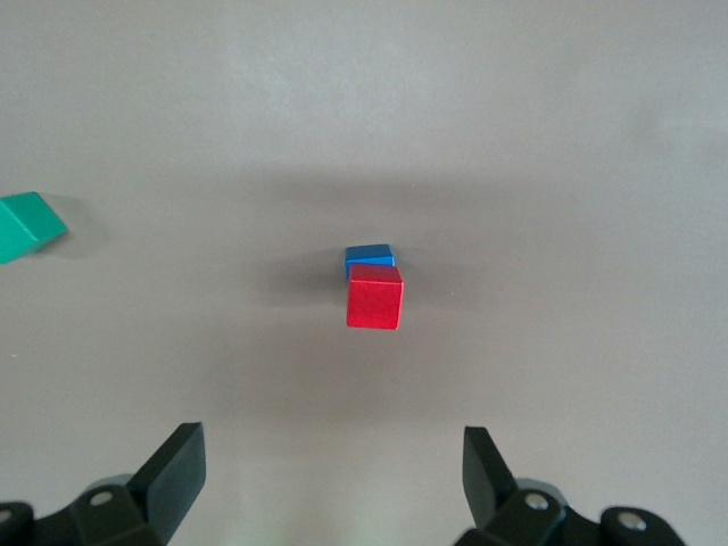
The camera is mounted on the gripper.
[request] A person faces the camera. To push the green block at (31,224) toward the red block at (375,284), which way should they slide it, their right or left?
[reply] left
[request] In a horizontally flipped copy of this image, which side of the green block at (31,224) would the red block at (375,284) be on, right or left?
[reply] left
